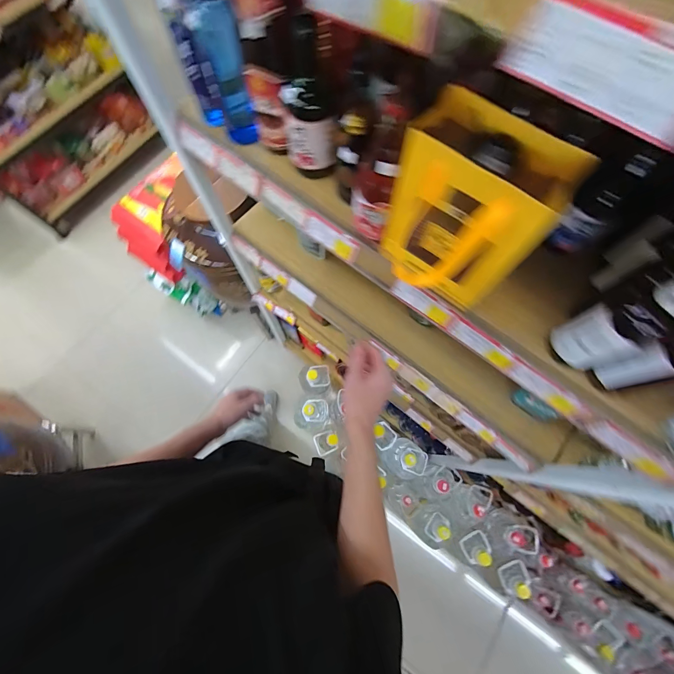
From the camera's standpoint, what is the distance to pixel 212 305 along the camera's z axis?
169.5 cm

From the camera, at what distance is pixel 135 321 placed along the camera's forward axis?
6.983ft

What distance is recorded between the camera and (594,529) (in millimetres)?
824

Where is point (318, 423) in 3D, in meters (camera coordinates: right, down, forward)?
(-0.075, 0.354, 1.295)

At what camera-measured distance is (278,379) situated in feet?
5.401

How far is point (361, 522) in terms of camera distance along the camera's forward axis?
414mm

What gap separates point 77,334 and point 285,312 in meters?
1.778

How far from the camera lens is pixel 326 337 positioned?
105.1 cm

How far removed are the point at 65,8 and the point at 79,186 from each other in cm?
78.9

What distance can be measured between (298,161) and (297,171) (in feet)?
0.088

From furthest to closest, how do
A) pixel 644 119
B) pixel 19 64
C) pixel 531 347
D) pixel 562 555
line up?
pixel 19 64 > pixel 562 555 > pixel 531 347 > pixel 644 119

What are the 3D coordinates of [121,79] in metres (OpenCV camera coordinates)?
(-1.126, -1.348, 1.663)

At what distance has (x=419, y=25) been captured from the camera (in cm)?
18.6

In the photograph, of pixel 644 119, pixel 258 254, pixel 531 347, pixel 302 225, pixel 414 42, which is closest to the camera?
pixel 644 119

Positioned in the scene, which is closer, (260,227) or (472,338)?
(472,338)

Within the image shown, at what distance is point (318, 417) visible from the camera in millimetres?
1302

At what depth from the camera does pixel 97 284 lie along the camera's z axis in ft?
6.727

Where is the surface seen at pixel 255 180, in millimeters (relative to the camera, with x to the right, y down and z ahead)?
(-125, -240, 487)

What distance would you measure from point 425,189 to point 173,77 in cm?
52.5

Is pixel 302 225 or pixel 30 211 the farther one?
pixel 30 211

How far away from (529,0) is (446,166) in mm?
119

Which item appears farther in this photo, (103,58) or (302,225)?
(103,58)

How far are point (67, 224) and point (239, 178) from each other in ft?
6.805
